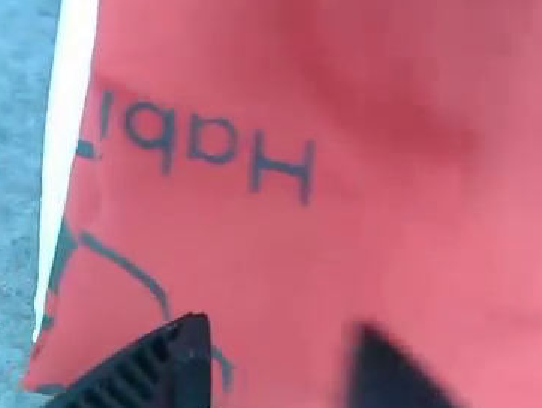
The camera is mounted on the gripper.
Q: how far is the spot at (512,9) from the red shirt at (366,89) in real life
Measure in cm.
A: approx 5.1 cm
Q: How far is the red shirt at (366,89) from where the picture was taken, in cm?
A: Depth: 20.6 cm.
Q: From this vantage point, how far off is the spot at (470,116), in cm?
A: Depth: 20.3 cm.
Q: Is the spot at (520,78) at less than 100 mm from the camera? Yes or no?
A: No
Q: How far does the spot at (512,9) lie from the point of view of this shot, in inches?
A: Roughly 8.2 in from the viewpoint.
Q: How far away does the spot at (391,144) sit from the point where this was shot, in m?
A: I'd estimate 0.203 m.
